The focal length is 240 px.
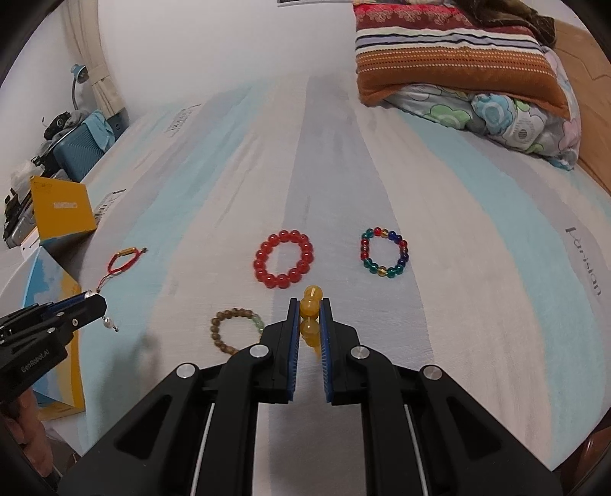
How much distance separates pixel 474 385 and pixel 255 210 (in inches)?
13.58

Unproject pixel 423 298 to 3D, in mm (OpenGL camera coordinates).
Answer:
(112, -51, -215)

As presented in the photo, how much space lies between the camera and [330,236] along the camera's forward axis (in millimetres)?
283

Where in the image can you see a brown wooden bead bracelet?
[233,330]

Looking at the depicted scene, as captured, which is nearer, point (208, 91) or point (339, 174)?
point (339, 174)

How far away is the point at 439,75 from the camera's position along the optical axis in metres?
0.432

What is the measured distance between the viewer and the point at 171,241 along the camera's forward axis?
1.010 feet

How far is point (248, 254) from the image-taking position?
27.6cm

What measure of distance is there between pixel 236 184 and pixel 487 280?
0.405 m

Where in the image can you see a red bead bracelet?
(285,260)

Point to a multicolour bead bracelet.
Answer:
[384,252]

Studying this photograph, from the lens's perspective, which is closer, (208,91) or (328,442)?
(328,442)

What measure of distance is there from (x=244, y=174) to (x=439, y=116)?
0.570 metres

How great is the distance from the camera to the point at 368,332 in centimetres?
20.1

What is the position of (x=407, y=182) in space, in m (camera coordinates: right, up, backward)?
(0.152, 0.105, -0.344)

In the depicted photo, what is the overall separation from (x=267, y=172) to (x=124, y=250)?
0.290 metres

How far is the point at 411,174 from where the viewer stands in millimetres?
361

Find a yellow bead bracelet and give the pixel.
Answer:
(310, 305)

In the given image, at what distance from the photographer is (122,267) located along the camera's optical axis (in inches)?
10.76

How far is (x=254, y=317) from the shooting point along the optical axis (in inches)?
8.48

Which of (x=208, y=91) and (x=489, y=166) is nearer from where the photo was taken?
(x=489, y=166)
